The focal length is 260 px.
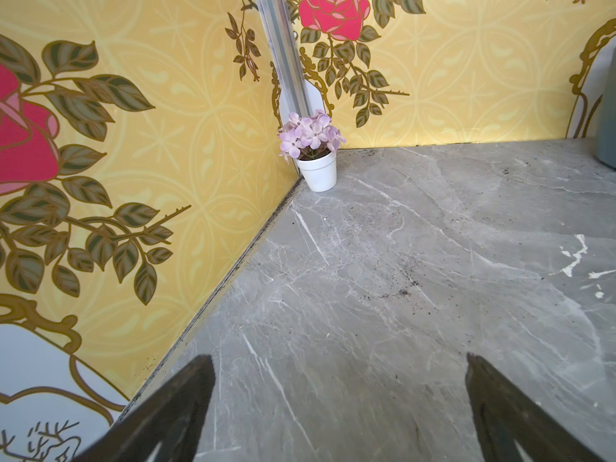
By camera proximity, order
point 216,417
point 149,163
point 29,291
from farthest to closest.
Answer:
1. point 149,163
2. point 29,291
3. point 216,417

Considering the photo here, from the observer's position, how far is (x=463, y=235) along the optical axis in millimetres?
284

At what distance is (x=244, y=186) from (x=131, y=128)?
17.2 centimetres

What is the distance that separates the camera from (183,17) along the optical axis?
33.3cm

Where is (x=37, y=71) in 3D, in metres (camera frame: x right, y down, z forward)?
(-0.221, -0.123, 0.233)

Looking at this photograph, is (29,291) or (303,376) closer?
(303,376)

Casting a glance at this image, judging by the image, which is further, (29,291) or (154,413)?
(29,291)

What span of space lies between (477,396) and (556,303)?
19.6 cm

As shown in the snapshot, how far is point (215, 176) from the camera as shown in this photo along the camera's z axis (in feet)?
1.282

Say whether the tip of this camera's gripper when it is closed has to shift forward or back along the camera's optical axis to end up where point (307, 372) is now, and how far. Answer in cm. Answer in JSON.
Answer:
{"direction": "forward", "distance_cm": 13.1}

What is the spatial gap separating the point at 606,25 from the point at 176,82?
567 millimetres

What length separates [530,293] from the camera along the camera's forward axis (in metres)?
0.213

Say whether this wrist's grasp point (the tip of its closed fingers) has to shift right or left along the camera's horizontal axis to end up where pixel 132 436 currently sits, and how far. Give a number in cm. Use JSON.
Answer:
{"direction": "left", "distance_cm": 5.1}

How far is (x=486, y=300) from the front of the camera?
0.728 ft

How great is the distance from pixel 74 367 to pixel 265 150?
1.188ft

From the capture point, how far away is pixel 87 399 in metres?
0.286

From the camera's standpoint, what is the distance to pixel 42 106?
0.238 meters

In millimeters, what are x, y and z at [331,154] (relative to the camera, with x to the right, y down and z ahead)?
(39, -111, 396)

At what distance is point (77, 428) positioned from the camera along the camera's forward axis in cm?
28.1

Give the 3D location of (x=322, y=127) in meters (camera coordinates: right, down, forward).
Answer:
(0.023, -0.142, 0.375)

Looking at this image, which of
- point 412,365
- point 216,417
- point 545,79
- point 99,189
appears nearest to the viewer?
point 412,365

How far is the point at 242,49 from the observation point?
41.6 centimetres

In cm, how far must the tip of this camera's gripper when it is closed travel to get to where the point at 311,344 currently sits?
15.8

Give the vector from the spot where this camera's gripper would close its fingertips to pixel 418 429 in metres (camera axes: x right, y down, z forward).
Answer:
(0.067, 0.080, 0.078)

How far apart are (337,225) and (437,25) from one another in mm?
335

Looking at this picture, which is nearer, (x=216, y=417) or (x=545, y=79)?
(x=216, y=417)

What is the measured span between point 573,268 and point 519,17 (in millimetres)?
343
